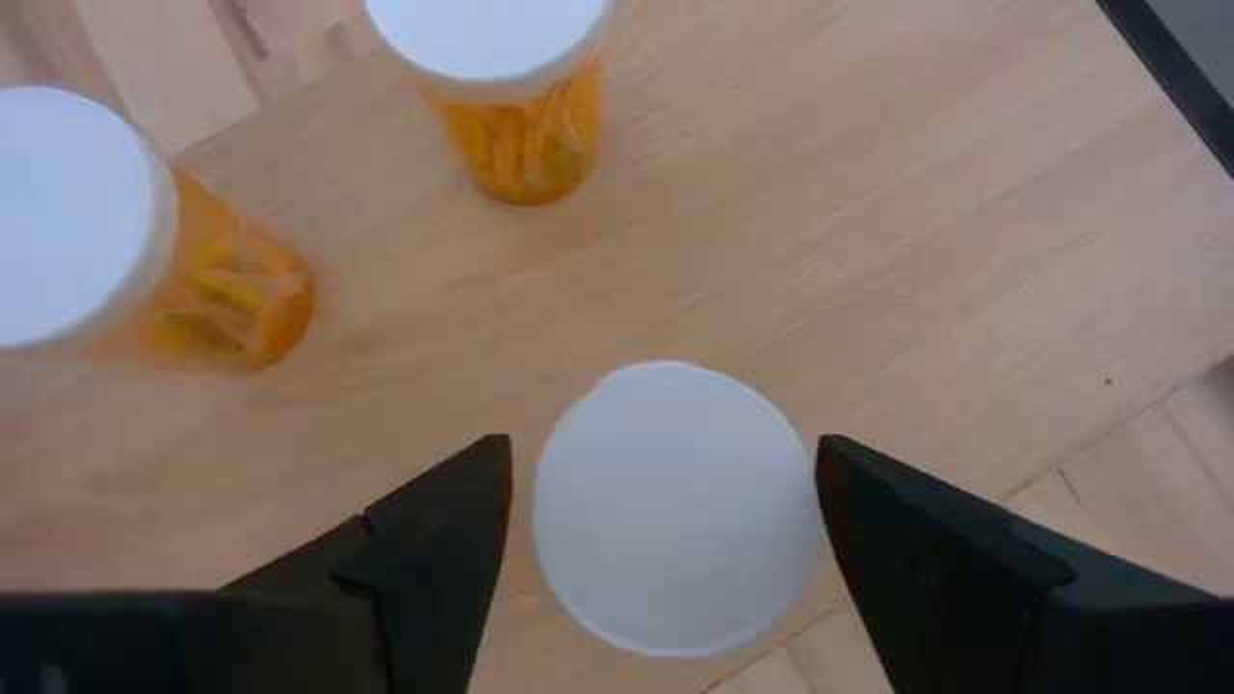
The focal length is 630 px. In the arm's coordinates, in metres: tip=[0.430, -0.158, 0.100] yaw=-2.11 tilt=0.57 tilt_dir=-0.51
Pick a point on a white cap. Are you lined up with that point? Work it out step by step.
White cap: at (675, 507)
Spot straight below the gripper: (673, 457)
Offset right in the picture ≈ 0.000 m
Offset up in the picture ≈ -0.007 m
Picture right, in the arm's axes = (cos(yaw), sin(yaw)) = (cos(-2.11), sin(-2.11)) = (-0.513, -0.858)
Picture up, in the arm's axes = (-sin(yaw), cos(yaw)) = (0.858, -0.513)
Move = offset right × picture right + offset up × picture up = 0.000 × (-0.513, -0.858) + (-0.007) × (0.858, -0.513) = (-0.006, 0.004) m
Goal = tip + move = (0.430, -0.158) + (-0.006, 0.004) = (0.424, -0.154) m
Length of the move = √((-0.006)² + 0.004²) = 0.007 m
Lined up (within 0.02 m)? 0.007 < 0.02, so yes
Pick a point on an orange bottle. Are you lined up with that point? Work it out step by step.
Orange bottle: at (147, 278)
Spot straight below the gripper: (673, 457)
Offset right in the picture ≈ -0.090 m
Offset up in the picture ≈ 0.030 m
Picture right, in the arm's axes = (cos(yaw), sin(yaw)) = (cos(-2.11), sin(-2.11)) = (-0.513, -0.858)
Picture up, in the arm's axes = (-sin(yaw), cos(yaw)) = (0.858, -0.513)
Move = offset right × picture right + offset up × picture up = -0.090 × (-0.513, -0.858) + 0.030 × (0.858, -0.513) = (0.072, 0.062) m
Goal = tip + move = (0.430, -0.158) + (0.072, 0.062) = (0.502, -0.096) m
Length of the move = √(0.072² + 0.062²) = 0.095 m
Lined up (within 0.02 m)? 0.095 ≥ 0.02, so no
